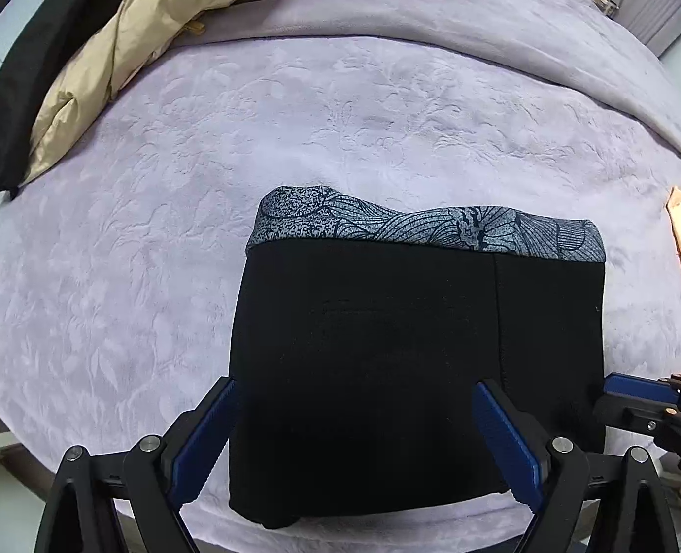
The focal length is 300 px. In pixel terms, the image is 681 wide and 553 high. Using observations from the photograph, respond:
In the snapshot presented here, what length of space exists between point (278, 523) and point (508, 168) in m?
0.370

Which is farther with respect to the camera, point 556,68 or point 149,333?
point 556,68

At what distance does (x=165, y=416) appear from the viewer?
0.666 feet

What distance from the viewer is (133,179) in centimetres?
25.5

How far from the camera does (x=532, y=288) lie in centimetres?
17.6

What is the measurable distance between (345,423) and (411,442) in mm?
41

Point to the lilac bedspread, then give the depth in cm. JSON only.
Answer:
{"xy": [205, 205], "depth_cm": 24.6}

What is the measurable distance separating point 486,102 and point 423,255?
0.775 ft

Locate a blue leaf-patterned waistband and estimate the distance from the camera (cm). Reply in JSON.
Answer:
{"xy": [422, 228], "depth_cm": 17.3}

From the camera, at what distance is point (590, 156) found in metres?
0.269

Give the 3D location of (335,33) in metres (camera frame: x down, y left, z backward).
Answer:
(-0.306, 0.011, -0.294)

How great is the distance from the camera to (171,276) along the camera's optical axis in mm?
236

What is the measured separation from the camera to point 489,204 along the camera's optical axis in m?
0.260

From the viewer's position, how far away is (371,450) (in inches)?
5.95

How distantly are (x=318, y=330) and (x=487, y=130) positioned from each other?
270 millimetres

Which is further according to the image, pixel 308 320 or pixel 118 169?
pixel 118 169

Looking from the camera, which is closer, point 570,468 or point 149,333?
point 570,468

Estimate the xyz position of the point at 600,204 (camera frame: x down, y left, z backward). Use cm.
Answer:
(-9.4, -31.3, -26.3)

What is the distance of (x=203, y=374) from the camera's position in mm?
214
